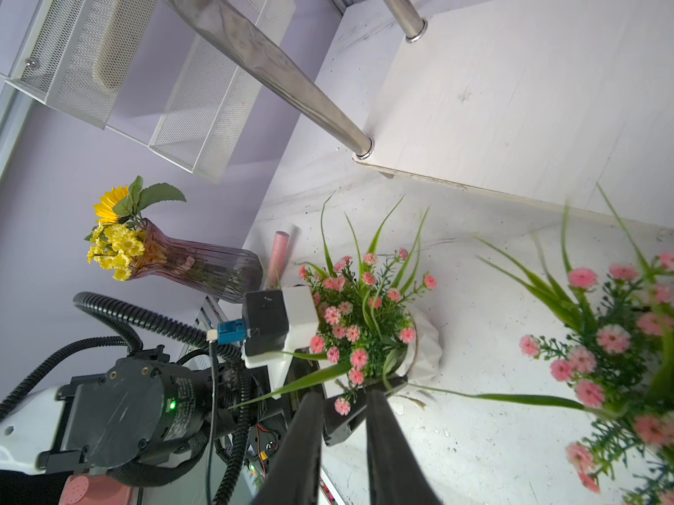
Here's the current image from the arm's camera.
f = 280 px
The pink plant at <613, 337> is positioned to the gripper's right.
The approach depth from the fingertips to the pink plant at <613, 337> is about 3.5 cm.
